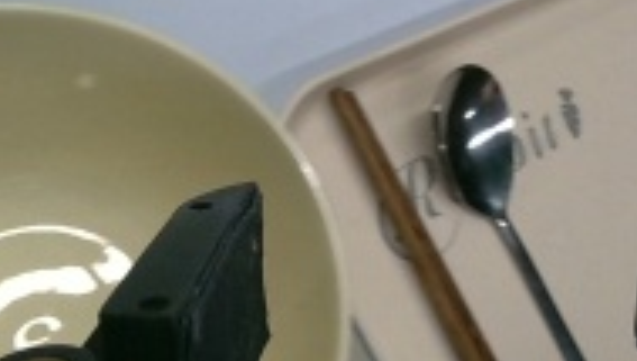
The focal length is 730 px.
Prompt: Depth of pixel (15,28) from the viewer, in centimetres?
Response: The z-distance from the camera to pixel (15,28) is 15.6 centimetres.

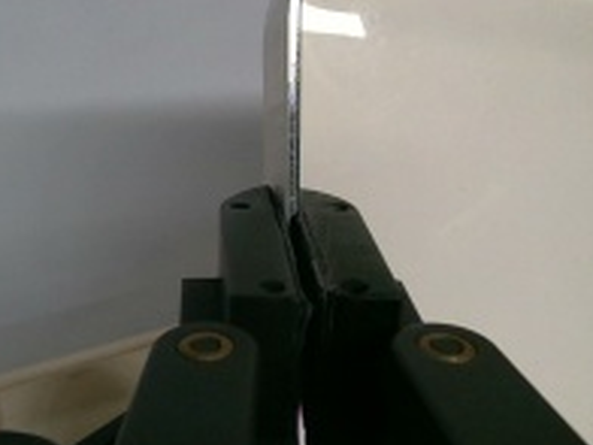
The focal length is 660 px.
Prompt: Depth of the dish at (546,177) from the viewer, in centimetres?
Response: The z-distance from the camera to the dish at (546,177) is 17.9 centimetres.

